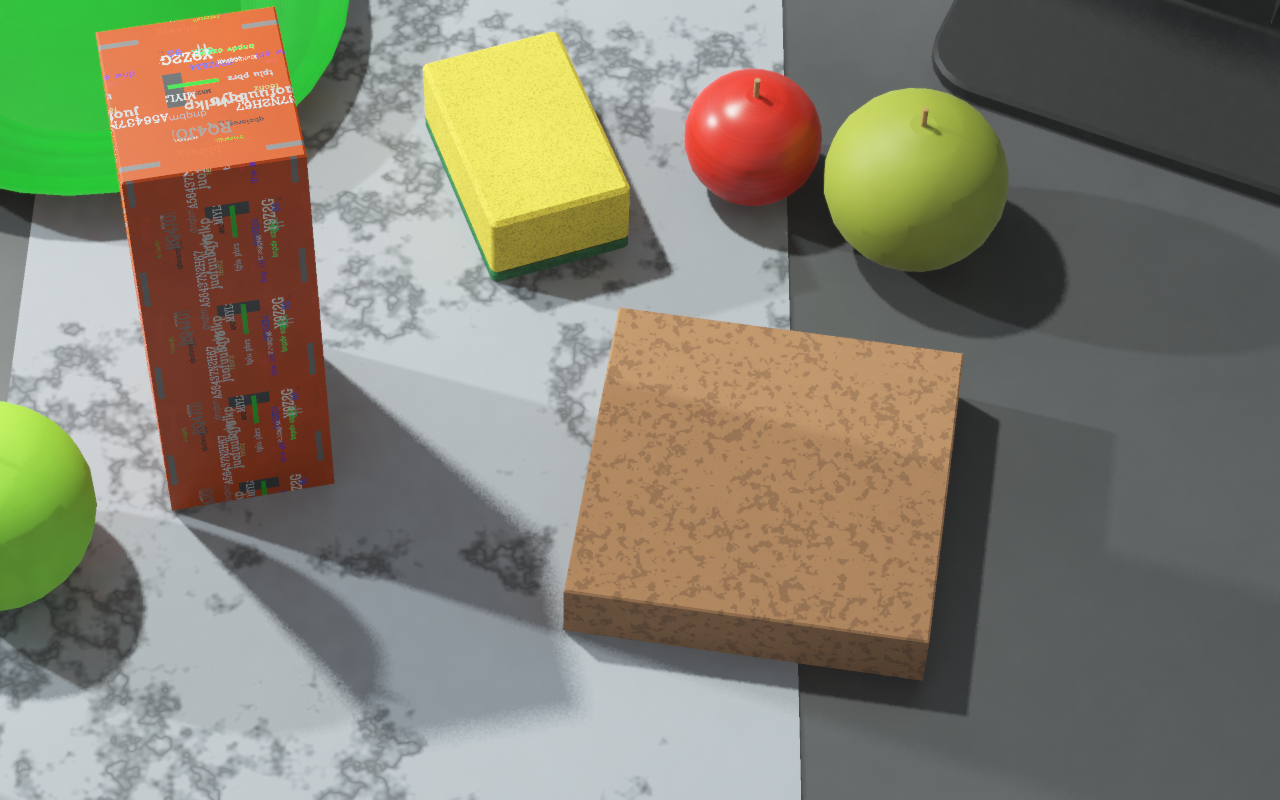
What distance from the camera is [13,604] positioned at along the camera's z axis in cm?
137.3

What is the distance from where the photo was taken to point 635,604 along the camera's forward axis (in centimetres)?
137.8

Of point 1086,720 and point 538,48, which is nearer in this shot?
point 1086,720

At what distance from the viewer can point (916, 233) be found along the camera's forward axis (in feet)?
4.813

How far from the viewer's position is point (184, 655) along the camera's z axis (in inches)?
54.80

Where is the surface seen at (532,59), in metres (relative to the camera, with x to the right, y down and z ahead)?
(-0.047, -0.149, 1.525)

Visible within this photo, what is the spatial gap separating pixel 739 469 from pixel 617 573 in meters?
0.071

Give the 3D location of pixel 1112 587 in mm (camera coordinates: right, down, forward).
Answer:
(192, 76, 1422)

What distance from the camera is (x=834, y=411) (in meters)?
1.432

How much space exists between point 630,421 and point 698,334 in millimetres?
53

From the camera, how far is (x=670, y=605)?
1376 millimetres

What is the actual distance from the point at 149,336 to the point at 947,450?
0.328 metres

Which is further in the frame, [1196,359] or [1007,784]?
[1196,359]

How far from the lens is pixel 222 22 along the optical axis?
130.5 centimetres

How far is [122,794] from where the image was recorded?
1.355 metres

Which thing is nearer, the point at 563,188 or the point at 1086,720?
the point at 1086,720

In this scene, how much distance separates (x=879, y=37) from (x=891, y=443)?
9.82 inches

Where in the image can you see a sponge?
(526, 156)
